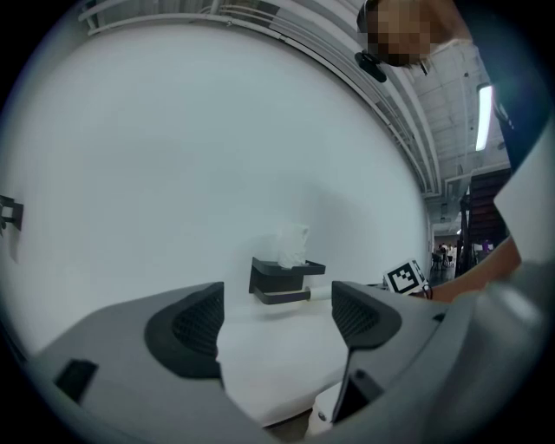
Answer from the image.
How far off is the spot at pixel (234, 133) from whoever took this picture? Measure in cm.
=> 31.9
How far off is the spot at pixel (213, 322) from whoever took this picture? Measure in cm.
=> 6.4
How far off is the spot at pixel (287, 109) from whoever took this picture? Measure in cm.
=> 41.8
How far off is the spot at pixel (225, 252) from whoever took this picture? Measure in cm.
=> 28.8
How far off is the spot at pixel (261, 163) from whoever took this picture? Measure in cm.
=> 34.7
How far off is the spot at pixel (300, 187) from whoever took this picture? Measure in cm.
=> 39.8
